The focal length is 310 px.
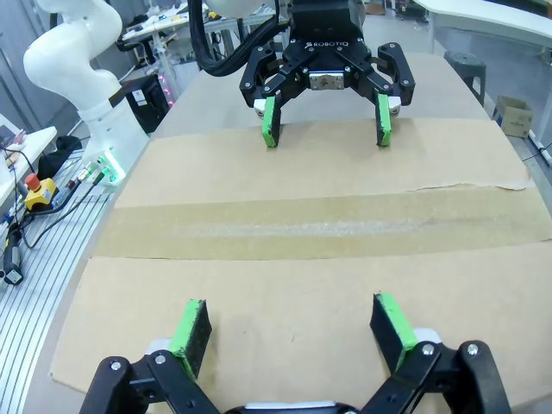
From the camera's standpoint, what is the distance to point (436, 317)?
0.434 ft

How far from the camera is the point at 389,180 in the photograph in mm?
216

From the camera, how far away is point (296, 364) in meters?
0.131

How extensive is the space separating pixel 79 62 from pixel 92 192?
1.079 ft

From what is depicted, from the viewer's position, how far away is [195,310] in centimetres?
12.9

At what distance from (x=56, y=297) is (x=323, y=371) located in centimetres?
59.6

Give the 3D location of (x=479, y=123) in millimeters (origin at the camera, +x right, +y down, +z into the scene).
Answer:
(193, -86, 246)

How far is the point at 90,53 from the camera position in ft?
1.561

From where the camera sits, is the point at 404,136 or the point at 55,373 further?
the point at 404,136

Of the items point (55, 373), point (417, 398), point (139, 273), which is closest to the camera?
point (417, 398)

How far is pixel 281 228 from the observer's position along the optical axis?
20.4 cm

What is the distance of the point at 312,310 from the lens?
0.148 meters

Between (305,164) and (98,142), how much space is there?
570 millimetres

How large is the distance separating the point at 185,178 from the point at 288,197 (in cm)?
9.3

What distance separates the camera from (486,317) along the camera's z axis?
125 millimetres

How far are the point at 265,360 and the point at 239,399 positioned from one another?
0.023 meters

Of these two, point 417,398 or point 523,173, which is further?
point 523,173

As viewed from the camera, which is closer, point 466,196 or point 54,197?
point 466,196

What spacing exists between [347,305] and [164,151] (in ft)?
0.748

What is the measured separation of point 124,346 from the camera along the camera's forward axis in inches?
5.74

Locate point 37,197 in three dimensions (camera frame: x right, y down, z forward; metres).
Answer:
(-0.622, -0.044, 0.641)

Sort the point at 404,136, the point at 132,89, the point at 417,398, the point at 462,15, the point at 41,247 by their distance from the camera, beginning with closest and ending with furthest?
1. the point at 417,398
2. the point at 404,136
3. the point at 41,247
4. the point at 462,15
5. the point at 132,89

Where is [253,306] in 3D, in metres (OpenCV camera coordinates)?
(-0.012, 0.047, 0.154)
